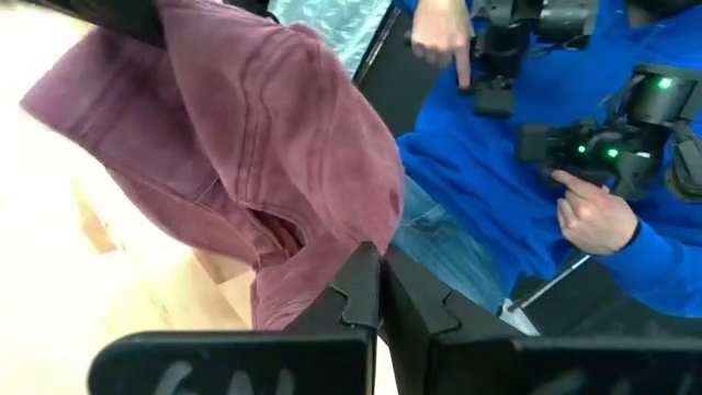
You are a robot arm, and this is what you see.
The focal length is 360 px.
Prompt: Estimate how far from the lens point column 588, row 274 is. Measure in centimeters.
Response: Roughly 179.5 centimeters.

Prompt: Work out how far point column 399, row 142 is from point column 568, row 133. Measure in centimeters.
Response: Roughly 32.7 centimeters.

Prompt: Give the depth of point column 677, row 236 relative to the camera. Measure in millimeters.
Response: Roughly 593 millimeters.

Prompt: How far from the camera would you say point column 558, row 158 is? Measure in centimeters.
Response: Roughly 59.1 centimeters.

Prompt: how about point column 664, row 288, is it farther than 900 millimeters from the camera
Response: No.

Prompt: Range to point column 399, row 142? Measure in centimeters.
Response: Roughly 78.8 centimeters.

